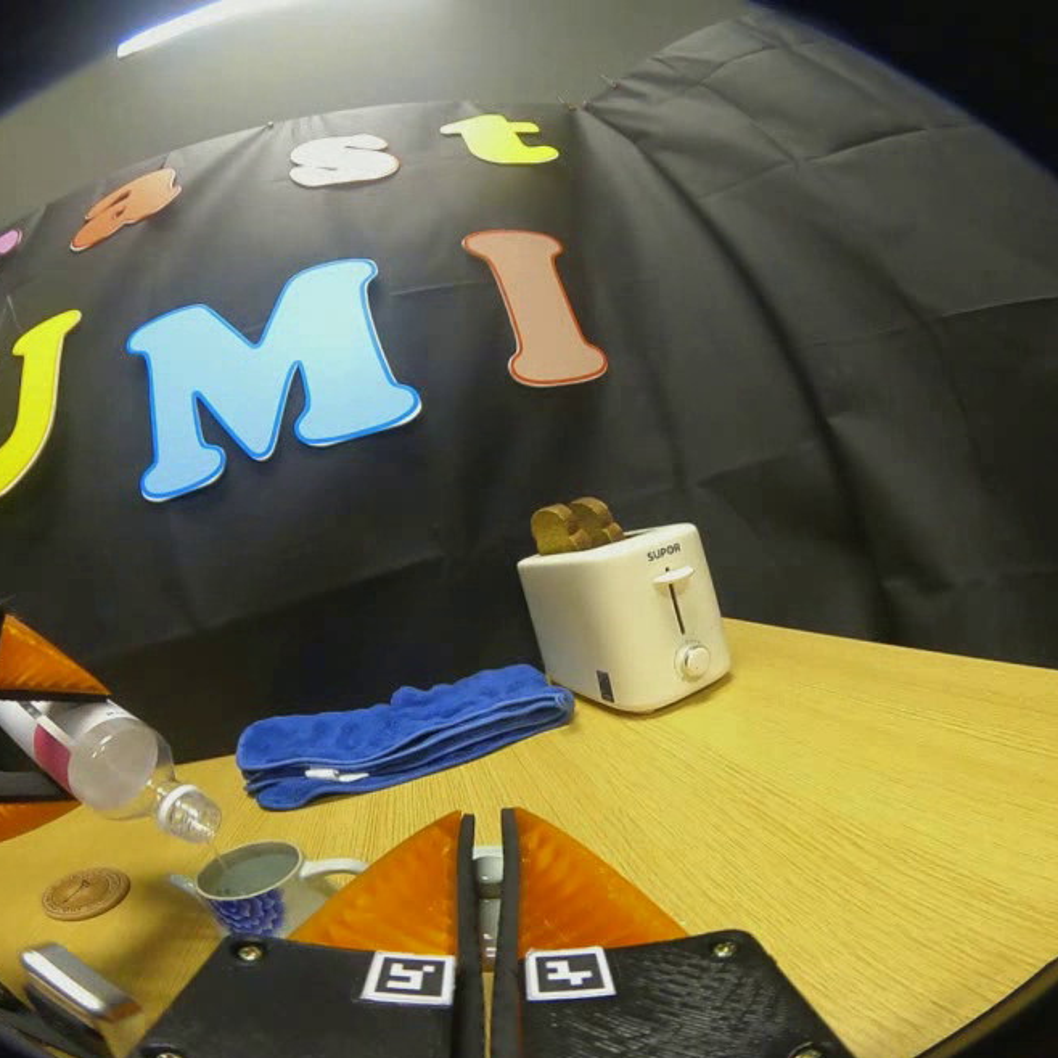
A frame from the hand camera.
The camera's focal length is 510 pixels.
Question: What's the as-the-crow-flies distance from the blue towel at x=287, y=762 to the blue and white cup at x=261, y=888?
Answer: 0.262 metres.

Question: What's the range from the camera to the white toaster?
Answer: 0.407 metres.

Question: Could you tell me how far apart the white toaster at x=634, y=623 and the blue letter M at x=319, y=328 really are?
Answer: 0.583 metres.

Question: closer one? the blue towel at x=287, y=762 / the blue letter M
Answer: The blue towel.

